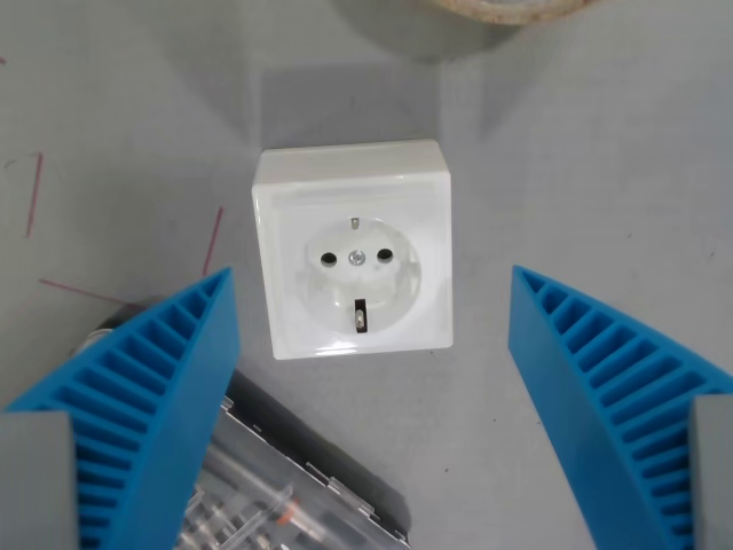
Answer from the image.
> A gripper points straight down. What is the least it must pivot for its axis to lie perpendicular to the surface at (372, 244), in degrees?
17 degrees
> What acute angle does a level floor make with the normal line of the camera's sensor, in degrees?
67 degrees
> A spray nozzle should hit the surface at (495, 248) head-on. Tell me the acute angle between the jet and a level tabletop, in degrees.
90 degrees
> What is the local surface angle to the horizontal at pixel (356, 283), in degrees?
10 degrees
